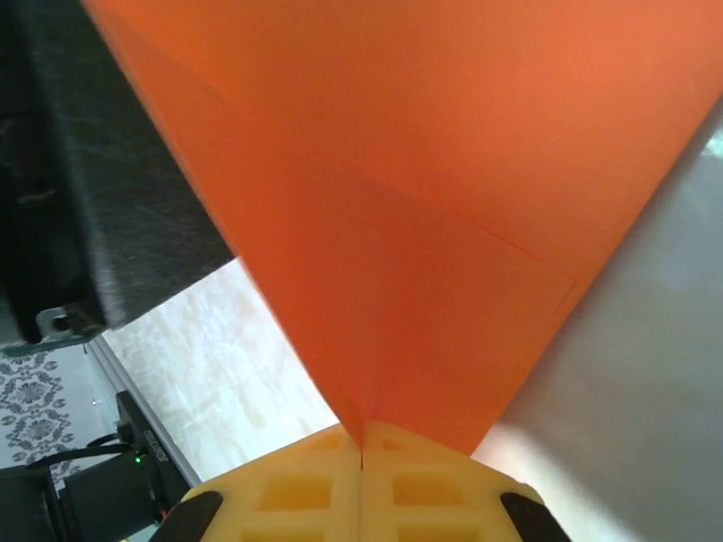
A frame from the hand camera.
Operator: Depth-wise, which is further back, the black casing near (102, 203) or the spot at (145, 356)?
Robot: The spot at (145, 356)
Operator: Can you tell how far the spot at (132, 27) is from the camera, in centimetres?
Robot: 6.0 centimetres
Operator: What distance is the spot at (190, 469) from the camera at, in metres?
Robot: 0.311 metres
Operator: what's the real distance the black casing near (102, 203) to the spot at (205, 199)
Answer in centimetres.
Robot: 1.7 centimetres
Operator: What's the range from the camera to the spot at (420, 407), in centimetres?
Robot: 9.4 centimetres
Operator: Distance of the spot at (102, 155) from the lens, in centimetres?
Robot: 6.8 centimetres
